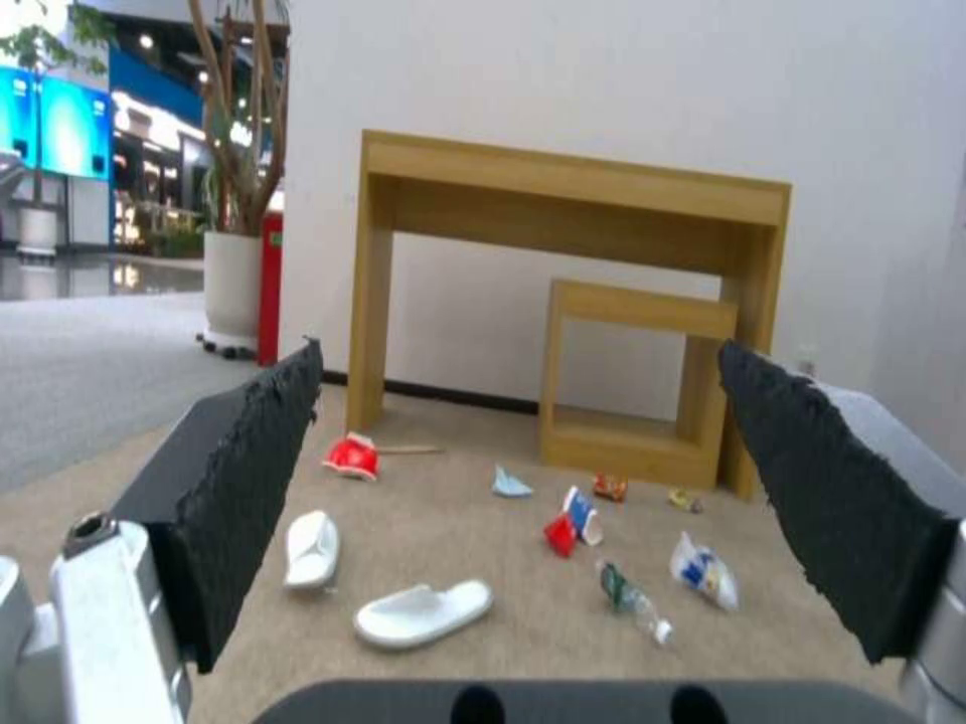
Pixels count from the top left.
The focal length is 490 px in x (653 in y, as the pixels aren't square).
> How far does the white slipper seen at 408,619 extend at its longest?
Approximately 24 cm.
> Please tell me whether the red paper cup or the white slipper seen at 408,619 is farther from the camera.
The red paper cup is farther.
